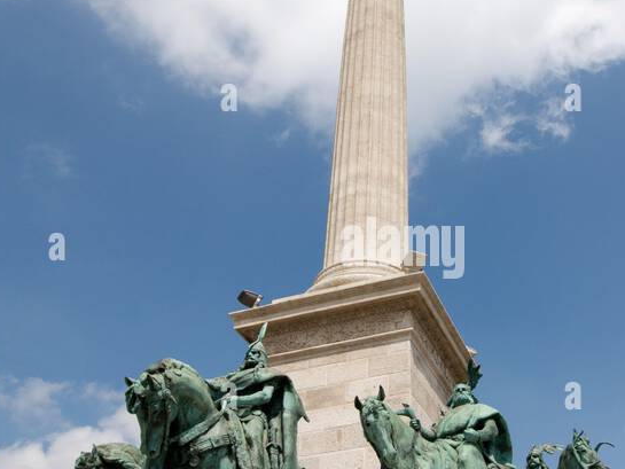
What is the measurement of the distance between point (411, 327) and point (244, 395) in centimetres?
443

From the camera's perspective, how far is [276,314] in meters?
16.8

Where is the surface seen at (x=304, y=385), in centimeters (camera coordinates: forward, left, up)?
(1580, 13, -298)

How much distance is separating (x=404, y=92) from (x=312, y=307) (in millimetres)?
8947

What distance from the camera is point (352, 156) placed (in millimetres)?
21063

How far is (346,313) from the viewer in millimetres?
16195

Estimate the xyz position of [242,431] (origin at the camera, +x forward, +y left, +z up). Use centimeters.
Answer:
(1133, 96, -277)

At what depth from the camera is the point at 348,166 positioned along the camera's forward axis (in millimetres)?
20975

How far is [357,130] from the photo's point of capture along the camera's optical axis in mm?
21550

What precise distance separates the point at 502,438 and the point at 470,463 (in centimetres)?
131

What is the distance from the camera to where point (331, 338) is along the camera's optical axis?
53.2ft

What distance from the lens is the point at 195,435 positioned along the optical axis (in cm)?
1103

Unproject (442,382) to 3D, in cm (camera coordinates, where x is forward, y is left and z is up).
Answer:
(1695, -279, -317)

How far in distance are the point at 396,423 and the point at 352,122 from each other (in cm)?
1199

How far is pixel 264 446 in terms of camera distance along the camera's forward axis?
11591mm

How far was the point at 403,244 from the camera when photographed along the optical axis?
65.7 ft

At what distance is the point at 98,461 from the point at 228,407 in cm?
258
